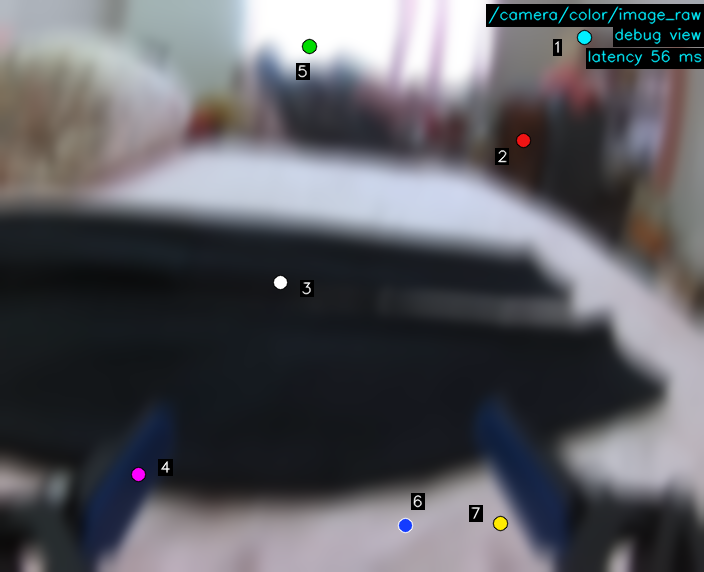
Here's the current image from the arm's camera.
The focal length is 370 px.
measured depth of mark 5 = 196.6 cm
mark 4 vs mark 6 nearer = mark 4
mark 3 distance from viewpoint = 32.1 cm
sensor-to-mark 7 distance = 14.0 cm
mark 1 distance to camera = 190.5 cm
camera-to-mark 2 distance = 168.3 cm
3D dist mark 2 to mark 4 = 205.0 cm
